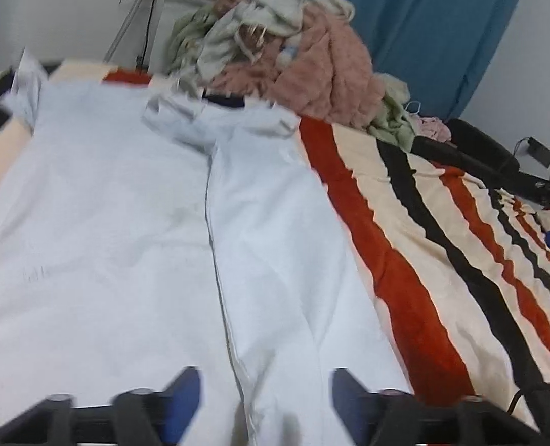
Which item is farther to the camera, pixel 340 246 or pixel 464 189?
pixel 464 189

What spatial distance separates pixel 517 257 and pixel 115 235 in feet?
2.67

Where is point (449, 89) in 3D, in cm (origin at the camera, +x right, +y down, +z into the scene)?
(104.0, -84.7, 203.2)

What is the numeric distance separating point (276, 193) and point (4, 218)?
12.11 inches

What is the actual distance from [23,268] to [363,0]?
194.8cm

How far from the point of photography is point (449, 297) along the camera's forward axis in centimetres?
46.2

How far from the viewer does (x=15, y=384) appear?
0.18m

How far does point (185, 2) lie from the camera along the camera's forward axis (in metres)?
1.51

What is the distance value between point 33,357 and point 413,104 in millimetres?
1907

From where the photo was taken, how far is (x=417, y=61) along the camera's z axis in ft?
6.21

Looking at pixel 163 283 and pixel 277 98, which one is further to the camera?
pixel 277 98

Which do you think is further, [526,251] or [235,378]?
[526,251]

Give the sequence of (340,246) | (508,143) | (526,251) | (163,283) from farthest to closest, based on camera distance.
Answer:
(508,143) → (526,251) → (340,246) → (163,283)

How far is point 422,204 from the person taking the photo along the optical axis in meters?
0.74

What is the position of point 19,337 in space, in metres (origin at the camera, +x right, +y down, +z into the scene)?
(-0.172, 0.069, 0.203)

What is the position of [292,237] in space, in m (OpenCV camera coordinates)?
(0.019, 0.015, 0.401)

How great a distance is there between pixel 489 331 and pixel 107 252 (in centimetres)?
45.9

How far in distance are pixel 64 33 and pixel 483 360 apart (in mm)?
1968

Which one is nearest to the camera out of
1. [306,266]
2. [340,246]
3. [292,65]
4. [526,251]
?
[306,266]

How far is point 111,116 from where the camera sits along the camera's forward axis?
19.68 inches

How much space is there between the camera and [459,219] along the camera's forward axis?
749mm

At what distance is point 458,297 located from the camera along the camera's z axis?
476 mm

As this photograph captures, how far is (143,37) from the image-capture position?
4.659 feet
